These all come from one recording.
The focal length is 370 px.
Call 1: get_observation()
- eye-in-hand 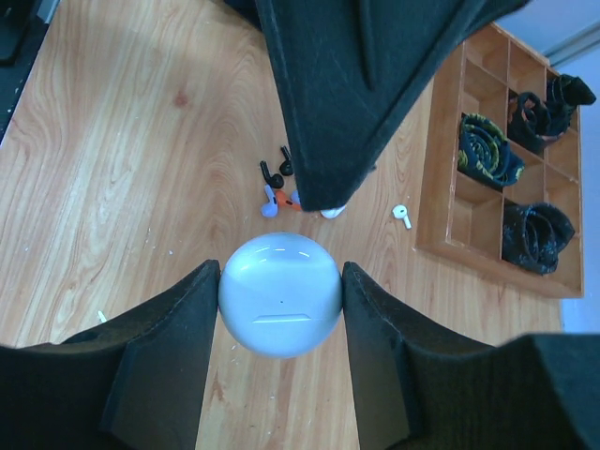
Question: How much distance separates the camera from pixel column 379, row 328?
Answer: 8.6 cm.

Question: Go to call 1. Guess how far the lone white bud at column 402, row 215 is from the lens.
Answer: 42.8 cm.

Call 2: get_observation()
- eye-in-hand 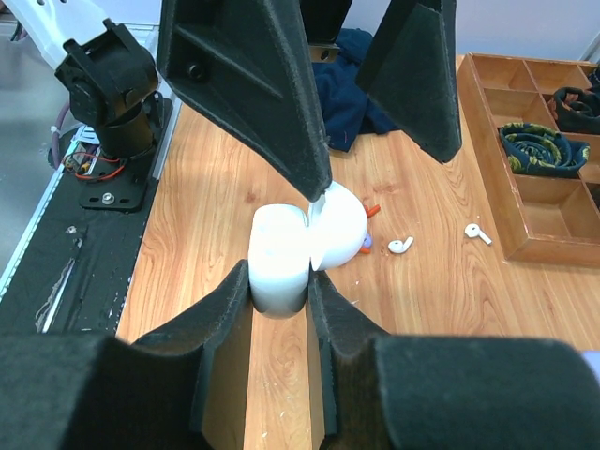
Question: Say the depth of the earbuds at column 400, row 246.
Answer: 40.9 cm.

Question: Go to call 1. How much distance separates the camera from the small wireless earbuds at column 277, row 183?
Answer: 36.3 cm.

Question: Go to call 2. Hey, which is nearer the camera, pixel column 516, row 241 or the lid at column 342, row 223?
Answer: The lid at column 342, row 223.

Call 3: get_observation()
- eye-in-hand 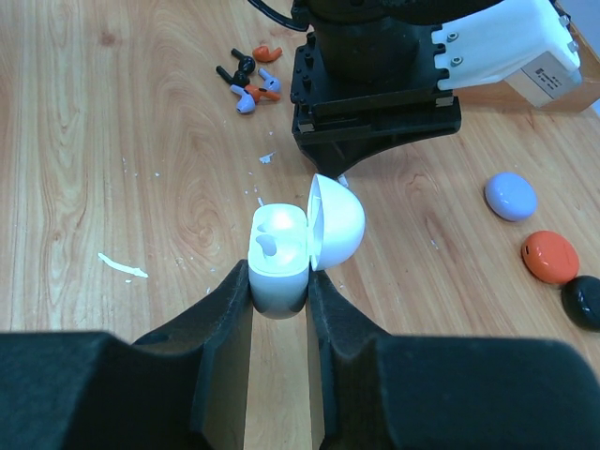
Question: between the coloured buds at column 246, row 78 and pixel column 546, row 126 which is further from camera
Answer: Pixel column 546, row 126.

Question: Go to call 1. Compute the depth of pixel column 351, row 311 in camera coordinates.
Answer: 12.6 cm.

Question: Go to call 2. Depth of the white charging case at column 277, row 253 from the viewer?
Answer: 11.6 cm.

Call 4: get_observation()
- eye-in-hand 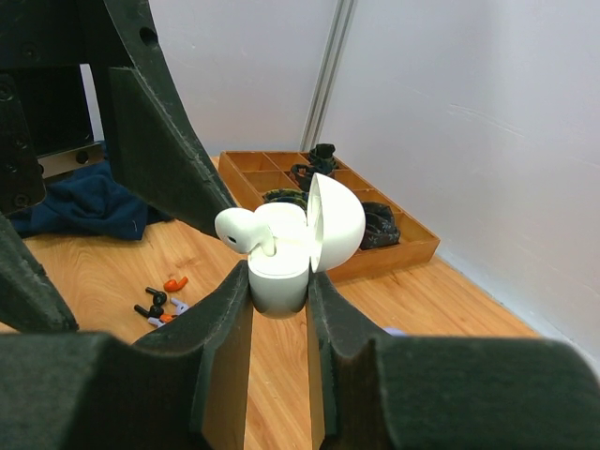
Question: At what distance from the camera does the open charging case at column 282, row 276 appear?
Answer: 11.3 cm.

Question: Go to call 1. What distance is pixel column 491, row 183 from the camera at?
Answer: 43.3 cm.

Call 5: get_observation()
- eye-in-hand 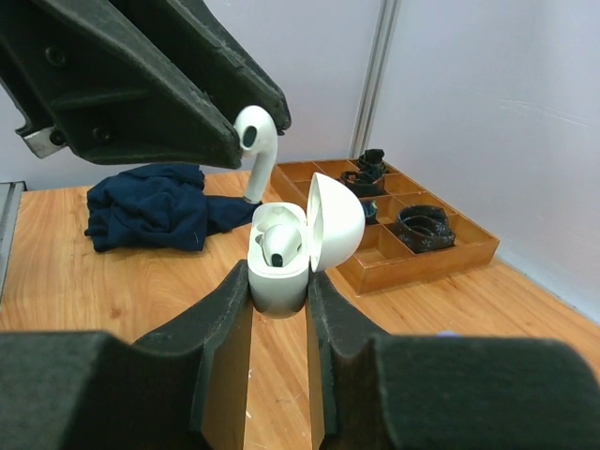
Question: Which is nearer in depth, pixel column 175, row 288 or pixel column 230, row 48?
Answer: Pixel column 230, row 48.

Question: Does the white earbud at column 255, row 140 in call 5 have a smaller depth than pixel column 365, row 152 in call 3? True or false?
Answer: True.

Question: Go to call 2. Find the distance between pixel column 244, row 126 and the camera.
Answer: 14.1 cm.

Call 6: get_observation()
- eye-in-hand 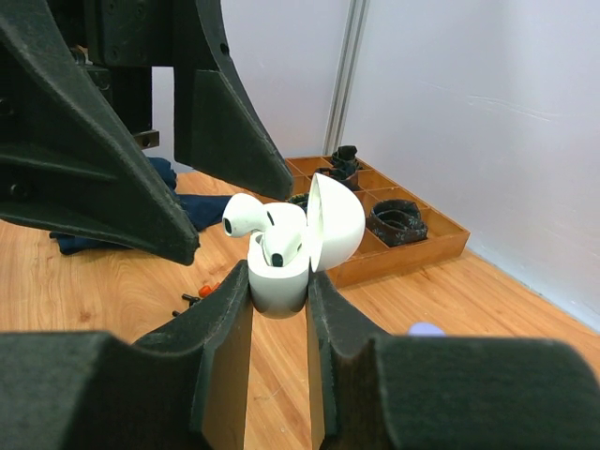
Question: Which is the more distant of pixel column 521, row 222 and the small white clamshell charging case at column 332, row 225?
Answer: Pixel column 521, row 222.

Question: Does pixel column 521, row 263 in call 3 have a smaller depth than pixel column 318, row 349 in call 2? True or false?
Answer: False.

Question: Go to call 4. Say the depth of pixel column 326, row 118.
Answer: 89.6 cm.

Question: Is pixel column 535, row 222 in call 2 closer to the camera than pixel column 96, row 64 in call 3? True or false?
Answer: False.

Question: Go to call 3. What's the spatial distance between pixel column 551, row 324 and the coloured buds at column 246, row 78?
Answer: 34.0 cm.

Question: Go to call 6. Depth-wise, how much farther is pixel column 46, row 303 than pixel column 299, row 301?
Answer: 29.0 cm.

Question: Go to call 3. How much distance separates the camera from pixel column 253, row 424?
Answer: 21.3 cm.

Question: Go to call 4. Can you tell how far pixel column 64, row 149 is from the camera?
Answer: 15.8 cm.

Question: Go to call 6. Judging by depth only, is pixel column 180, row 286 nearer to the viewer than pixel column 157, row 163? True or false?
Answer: True.

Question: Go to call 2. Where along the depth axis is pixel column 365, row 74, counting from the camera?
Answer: 20.7 cm.

